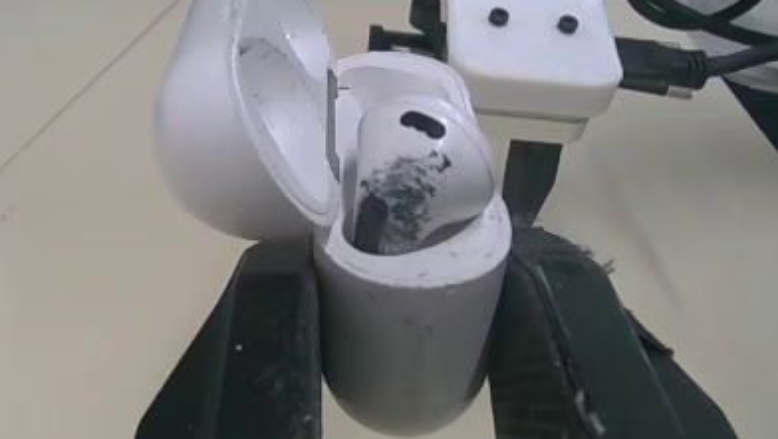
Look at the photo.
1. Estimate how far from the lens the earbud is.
About 3.0 in
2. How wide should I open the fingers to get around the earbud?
About 0.5 in
